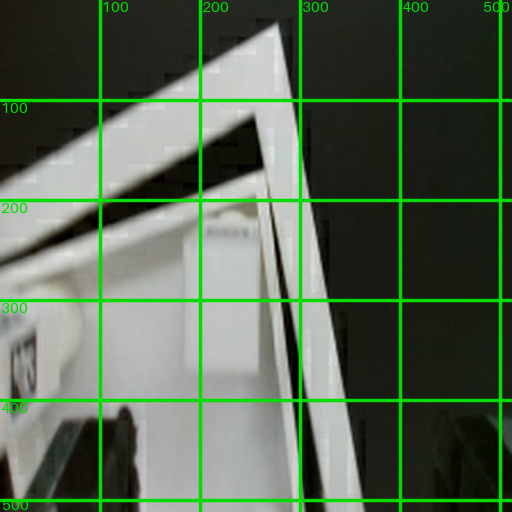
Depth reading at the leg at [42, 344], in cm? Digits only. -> 18.9
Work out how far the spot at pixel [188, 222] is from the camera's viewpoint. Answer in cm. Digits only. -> 22.5
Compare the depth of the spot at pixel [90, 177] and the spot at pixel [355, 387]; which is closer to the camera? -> spot at pixel [90, 177]
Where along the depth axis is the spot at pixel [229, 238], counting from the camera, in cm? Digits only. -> 15.2
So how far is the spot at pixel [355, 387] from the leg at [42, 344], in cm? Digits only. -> 18.6
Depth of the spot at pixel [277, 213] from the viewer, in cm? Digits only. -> 20.1
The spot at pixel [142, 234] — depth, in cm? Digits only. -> 20.3
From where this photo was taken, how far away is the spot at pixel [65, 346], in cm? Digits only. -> 21.0
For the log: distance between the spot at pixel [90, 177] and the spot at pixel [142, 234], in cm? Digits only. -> 3.3
